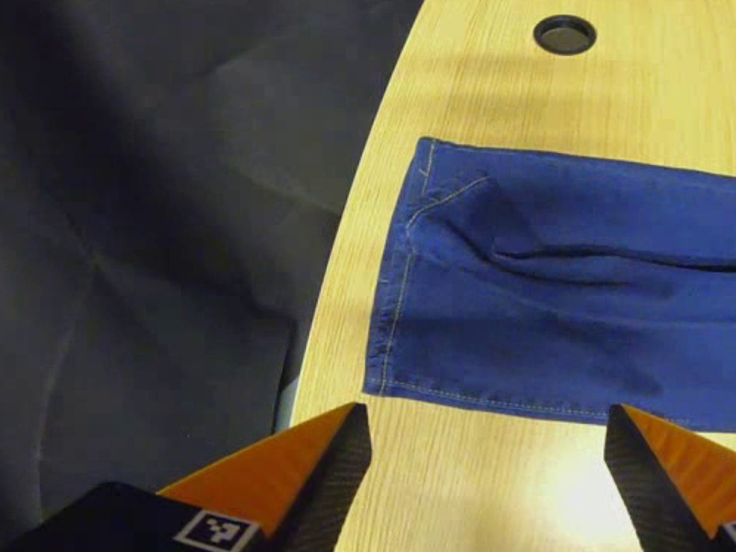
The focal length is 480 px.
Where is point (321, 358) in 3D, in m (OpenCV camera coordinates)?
(-0.035, 0.067, 0.333)

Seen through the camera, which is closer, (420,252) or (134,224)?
(420,252)

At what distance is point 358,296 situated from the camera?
33.8cm

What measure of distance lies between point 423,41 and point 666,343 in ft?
1.22

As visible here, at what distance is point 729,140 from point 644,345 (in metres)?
0.21

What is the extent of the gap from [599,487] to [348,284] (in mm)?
235

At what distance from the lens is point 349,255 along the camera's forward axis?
35.0cm

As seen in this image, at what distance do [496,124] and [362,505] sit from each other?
13.45 inches

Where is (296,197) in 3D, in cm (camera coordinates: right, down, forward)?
(-12.9, -15.1, 81.6)

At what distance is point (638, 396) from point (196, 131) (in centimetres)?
65.8

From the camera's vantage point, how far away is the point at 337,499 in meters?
0.12

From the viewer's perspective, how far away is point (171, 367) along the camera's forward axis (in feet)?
2.29

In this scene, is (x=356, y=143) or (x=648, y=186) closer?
(x=648, y=186)

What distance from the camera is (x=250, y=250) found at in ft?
2.82

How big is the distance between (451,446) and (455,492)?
0.04m

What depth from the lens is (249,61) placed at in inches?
22.10

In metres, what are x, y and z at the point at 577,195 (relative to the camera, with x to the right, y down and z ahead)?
(0.148, -0.064, 0.305)

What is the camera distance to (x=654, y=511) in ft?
0.29

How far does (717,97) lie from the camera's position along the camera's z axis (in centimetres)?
29.0

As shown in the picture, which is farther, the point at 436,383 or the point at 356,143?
the point at 356,143

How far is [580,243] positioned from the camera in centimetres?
29.5
